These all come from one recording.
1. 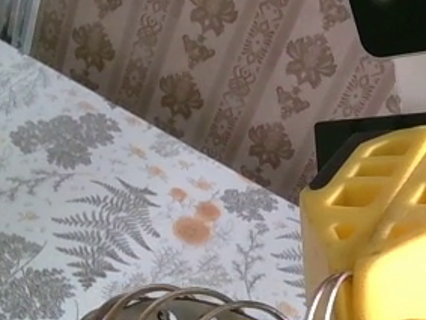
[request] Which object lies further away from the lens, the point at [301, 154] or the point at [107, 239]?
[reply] the point at [301, 154]
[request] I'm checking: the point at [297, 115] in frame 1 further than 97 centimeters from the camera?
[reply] nope
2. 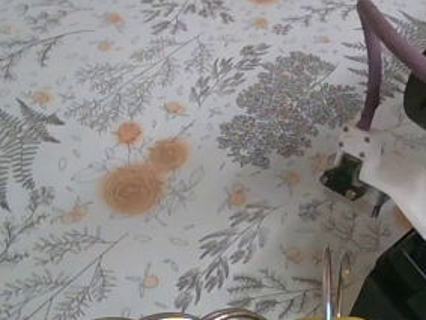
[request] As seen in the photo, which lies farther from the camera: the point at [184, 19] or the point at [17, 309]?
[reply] the point at [184, 19]
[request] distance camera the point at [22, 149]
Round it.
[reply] about 48 centimeters
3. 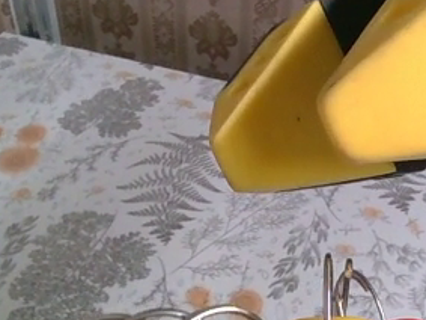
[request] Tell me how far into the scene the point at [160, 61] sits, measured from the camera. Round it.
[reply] about 84 centimeters
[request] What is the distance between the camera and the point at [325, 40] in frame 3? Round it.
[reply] about 16 centimeters
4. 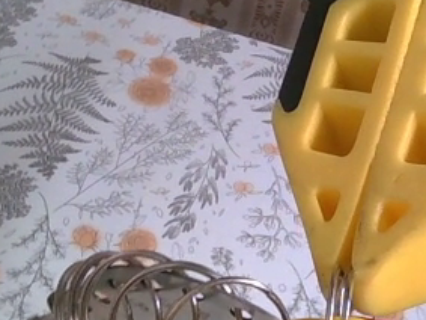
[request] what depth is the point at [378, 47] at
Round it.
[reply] about 11 centimeters
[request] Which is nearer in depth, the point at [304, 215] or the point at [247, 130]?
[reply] the point at [304, 215]
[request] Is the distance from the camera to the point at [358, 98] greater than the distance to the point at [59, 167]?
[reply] nope
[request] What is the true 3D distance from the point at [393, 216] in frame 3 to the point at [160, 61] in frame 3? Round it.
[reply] about 42 centimeters
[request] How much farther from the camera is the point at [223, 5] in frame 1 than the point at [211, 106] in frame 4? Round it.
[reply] 15 centimeters
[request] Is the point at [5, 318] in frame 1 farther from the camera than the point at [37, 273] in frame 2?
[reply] yep
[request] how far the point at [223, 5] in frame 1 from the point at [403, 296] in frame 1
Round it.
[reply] about 67 centimeters
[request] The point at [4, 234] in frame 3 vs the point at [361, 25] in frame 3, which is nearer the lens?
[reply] the point at [361, 25] in frame 3
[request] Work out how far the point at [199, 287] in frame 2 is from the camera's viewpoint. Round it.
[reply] about 40 centimeters
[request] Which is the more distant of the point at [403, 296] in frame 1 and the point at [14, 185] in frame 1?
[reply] the point at [14, 185] in frame 1
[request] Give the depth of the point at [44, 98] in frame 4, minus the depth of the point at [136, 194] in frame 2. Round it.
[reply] 11 centimeters
